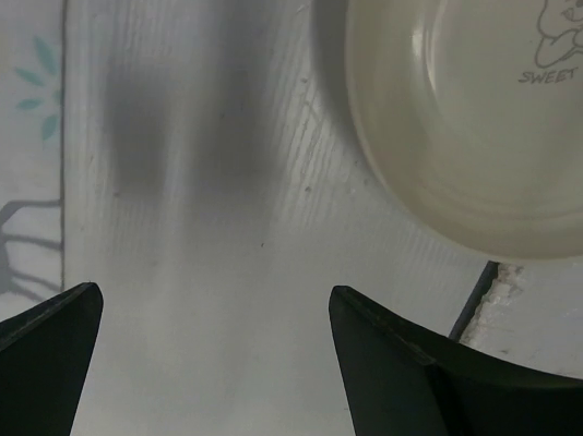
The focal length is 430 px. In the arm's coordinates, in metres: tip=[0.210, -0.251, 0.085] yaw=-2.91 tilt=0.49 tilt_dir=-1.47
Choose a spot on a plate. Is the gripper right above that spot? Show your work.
Plate: at (466, 64)
Spot straight below the gripper: (210, 231)
Error right in the picture ≈ 0.109 m
Error up in the picture ≈ 0.075 m
Picture right, in the arm's axes = (cos(yaw), sin(yaw)) = (cos(-2.91), sin(-2.91)) = (-0.973, -0.230)
Picture up, in the arm's axes = (-sin(yaw), cos(yaw)) = (0.230, -0.973)
Move = error right × picture right + error up × picture up = 0.109 × (-0.973, -0.230) + 0.075 × (0.230, -0.973) = (-0.089, -0.098) m
Goal = tip + move = (0.210, -0.251) + (-0.089, -0.098) = (0.121, -0.349) m
Distance to move = √((-0.089)² + (-0.098)²) = 0.132 m
Lined up (within 0.02 m)? 0.132 ≥ 0.02, so no
